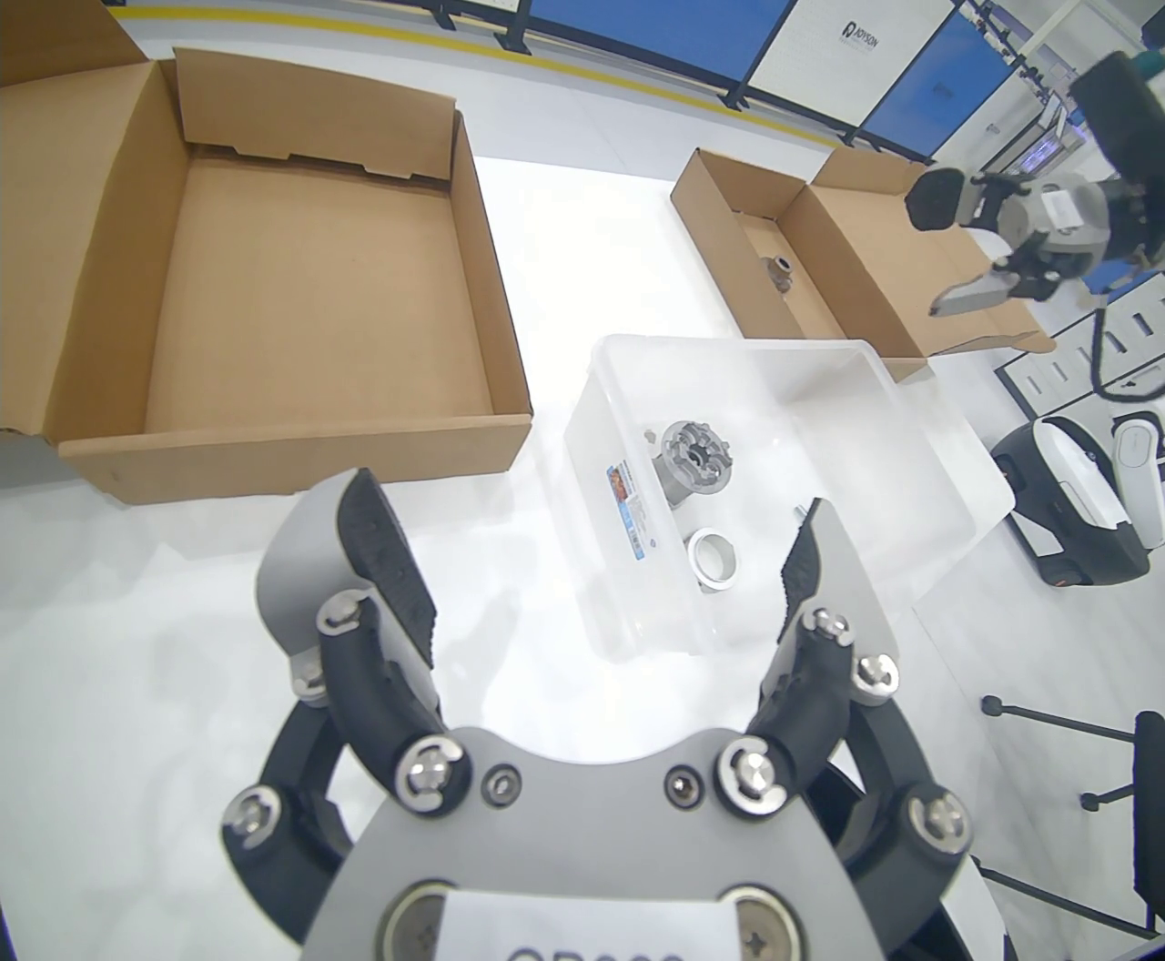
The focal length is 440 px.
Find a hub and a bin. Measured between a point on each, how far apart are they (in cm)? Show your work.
Hub: pixel (694, 459), depth ≈ 30.8 cm
Bin: pixel (728, 348), depth ≈ 31.5 cm
Gap across the image ≈ 8.5 cm
Depth gap = 31.5 − 30.8 = 0.7 cm
Straight-line distance = √(gap across the image² + depth gap²) = √(8.5² + 0.7²) = 8.5 cm
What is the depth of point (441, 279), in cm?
35.6
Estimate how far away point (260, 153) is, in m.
0.325
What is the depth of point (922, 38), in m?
1.898
